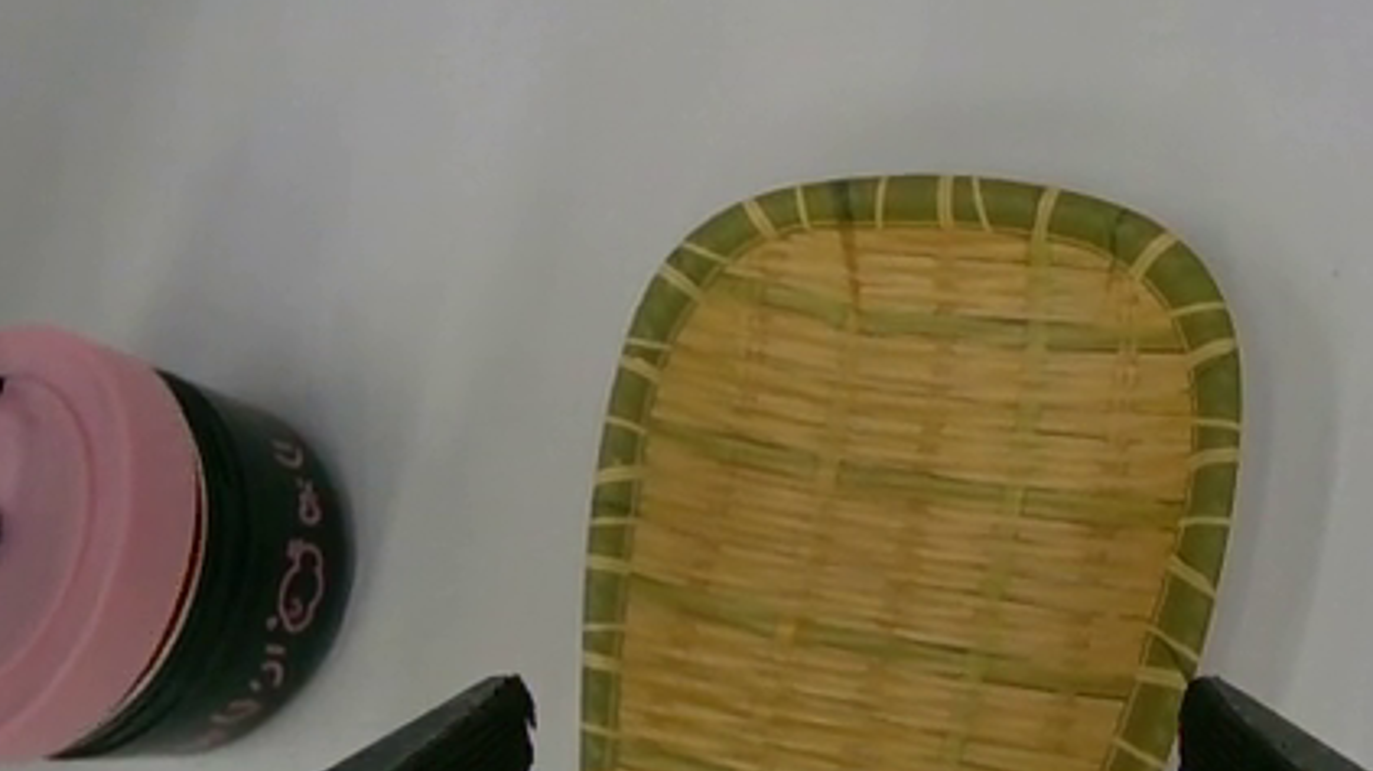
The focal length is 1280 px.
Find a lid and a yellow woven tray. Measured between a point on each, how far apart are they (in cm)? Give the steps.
Lid: at (21, 515), depth ≈ 34.3 cm
Yellow woven tray: at (912, 522), depth ≈ 34.9 cm
Difference across the image ≈ 24.2 cm
Depth difference = 34.9 - 34.3 = 0.6 cm
Distance = √(difference across the image² + depth difference²) = √(24.2² + 0.6²) = 24.2 cm
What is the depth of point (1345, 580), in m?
0.322
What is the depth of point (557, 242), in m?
0.408
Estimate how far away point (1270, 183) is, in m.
0.346
